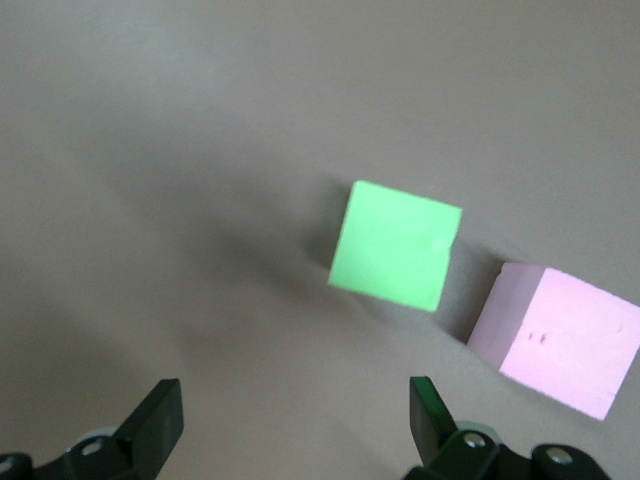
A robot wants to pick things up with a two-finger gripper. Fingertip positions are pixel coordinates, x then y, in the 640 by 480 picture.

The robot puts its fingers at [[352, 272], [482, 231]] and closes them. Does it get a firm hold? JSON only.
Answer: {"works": false, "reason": "finger_hits_object"}

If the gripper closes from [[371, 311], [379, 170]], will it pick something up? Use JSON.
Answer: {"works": true}

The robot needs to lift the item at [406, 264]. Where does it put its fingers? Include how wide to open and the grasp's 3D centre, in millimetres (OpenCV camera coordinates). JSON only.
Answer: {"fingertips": [[324, 228], [454, 263]], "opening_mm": 81, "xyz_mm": [40, 2, 235]}

